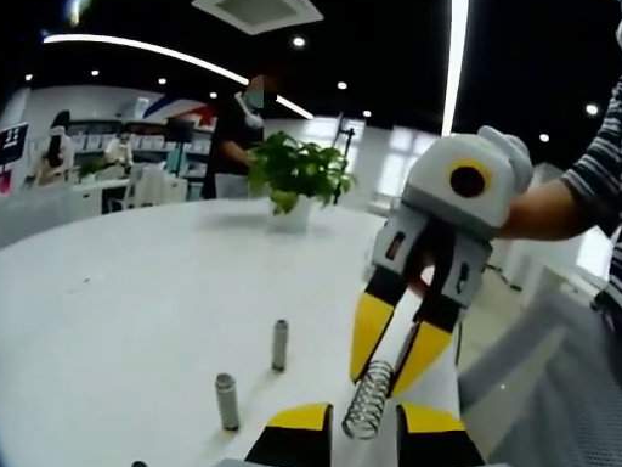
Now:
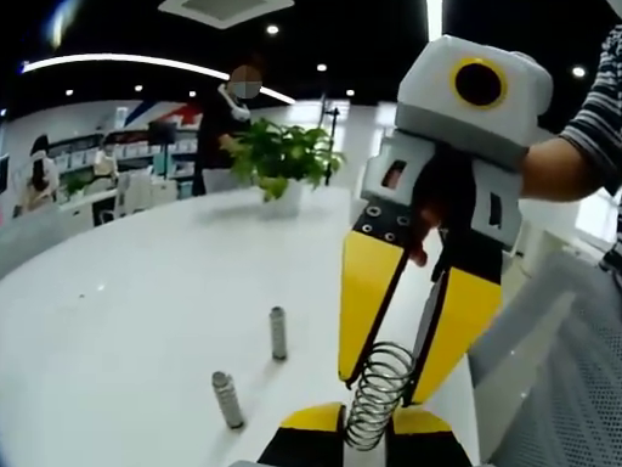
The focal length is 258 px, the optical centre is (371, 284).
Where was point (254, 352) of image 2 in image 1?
[254, 358]
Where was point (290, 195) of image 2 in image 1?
[300, 210]
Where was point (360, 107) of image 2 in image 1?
[375, 129]
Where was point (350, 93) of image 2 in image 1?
[367, 114]
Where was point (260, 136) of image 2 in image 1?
[277, 149]
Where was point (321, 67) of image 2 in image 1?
[341, 85]
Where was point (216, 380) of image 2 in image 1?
[220, 381]
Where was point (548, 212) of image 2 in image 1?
[547, 248]
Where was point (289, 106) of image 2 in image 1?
[306, 120]
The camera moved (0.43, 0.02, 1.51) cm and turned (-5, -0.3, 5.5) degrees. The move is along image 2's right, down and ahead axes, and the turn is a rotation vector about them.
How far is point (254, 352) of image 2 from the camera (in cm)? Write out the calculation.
In image 1: (254, 358)
Lens distortion: too large to triangulate
Estimated depth ≈ 23.8 cm
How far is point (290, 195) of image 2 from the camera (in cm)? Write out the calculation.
In image 1: (300, 210)
Lens distortion: too large to triangulate
Estimated depth ≈ 74.9 cm
